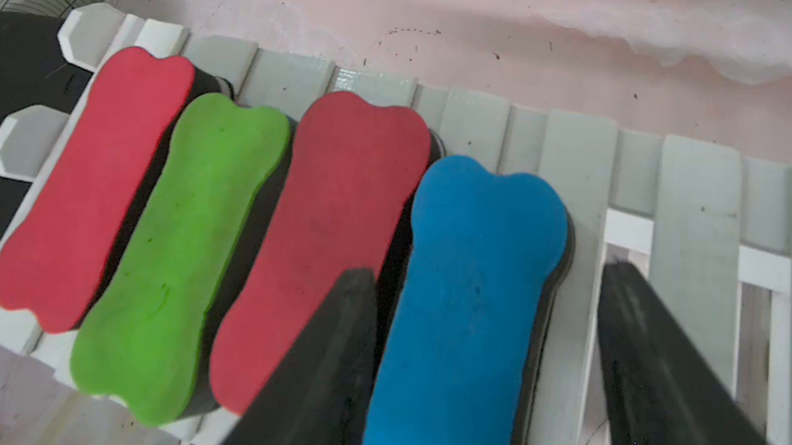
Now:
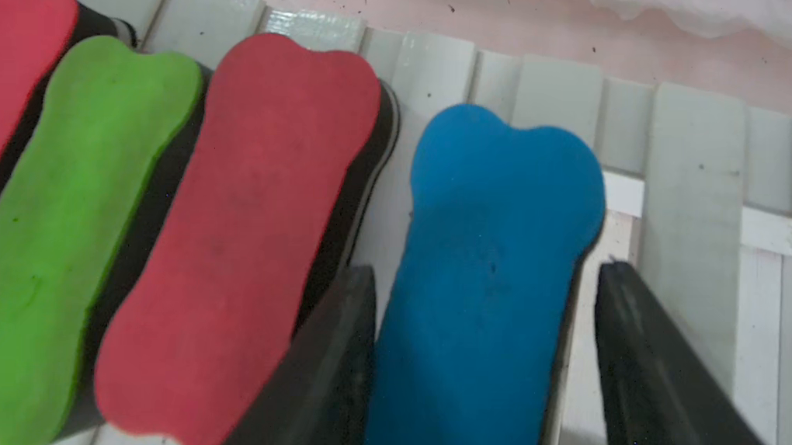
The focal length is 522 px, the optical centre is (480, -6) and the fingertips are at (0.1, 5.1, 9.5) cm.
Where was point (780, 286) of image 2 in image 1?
[775, 319]
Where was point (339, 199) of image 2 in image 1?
[398, 228]
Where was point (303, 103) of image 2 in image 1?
[368, 149]
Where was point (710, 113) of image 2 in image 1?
[711, 162]
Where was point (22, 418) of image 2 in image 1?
[156, 396]
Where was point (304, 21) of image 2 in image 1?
[366, 78]
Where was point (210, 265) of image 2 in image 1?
[298, 280]
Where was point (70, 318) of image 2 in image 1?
[191, 319]
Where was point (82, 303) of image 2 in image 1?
[201, 307]
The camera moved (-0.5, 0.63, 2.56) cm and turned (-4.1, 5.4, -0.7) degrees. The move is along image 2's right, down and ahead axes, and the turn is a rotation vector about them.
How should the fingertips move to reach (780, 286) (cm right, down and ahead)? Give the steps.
Match in image 1: (775, 319)
Lens distortion: small
Without the rotation = (775, 319) rotated by (4.1, -5.4, 0.7) degrees = (700, 259)
Disparity in x = 700 - 780 = -80 px
Pixels from centre = 700 - 480 = 220 px
Depth = (focal length * move right - pixels from centre * move ahead) / disparity = (522 * (-0.5) - 220 * 2.56) / (-80) = (-261 - 563.2) / (-80) = -824.2 / (-80) = 10.3 cm
Right of the camera ≈ 5.9 cm
Down from the camera ≈ 5.4 cm
Offset = (right, down, depth) - fingertips = (5.9, 5.4, 10.3) - (0.1, 5.1, 9.5) = (5.8, 0.3, 0.8) cm
Between the fingers? no
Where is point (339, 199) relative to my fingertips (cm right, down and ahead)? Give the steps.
Match in image 1: (398, 228)
Lens distortion: small, but non-square pixels can throw off triangulation
Depth by eye ≈ 10.4 cm
Right of the camera ≈ -2.8 cm
Down from the camera ≈ 3.8 cm
Offset = (right, down, depth) - fingertips = (-2.8, 3.8, 10.4) - (0.1, 5.1, 9.5) = (-2.9, -1.3, 0.9) cm
Between the fingers? maybe
